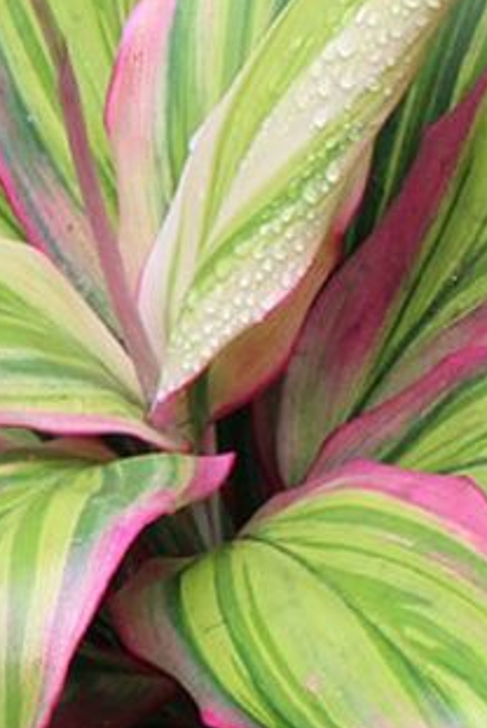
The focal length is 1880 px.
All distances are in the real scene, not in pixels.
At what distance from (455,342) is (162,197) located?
0.13 metres

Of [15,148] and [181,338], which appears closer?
[181,338]

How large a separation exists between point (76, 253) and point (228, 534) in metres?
0.14

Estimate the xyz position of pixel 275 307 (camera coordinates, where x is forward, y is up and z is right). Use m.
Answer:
(0.66, 0.02, 0.01)

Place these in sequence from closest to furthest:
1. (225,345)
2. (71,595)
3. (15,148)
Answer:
1. (71,595)
2. (225,345)
3. (15,148)

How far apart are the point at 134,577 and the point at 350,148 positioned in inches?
7.6

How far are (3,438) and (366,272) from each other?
0.16 m

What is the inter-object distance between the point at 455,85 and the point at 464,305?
11 centimetres

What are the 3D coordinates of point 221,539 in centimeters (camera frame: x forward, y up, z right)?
(77, -7, -1)

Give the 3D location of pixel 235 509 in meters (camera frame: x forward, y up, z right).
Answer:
(0.83, -0.06, 0.00)

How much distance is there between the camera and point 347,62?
0.60 metres

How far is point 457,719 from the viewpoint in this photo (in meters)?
0.53

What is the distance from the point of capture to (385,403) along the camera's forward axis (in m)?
0.74

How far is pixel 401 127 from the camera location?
0.82m

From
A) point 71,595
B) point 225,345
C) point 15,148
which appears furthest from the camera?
point 15,148

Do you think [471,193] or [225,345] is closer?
[225,345]

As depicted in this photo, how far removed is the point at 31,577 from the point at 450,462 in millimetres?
193

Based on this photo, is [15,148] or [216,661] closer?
[216,661]

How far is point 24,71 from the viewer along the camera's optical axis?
2.53ft

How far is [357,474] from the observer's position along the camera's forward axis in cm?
64

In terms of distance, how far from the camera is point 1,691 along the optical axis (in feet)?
1.74

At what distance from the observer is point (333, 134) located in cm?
61

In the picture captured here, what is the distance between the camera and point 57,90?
77 cm
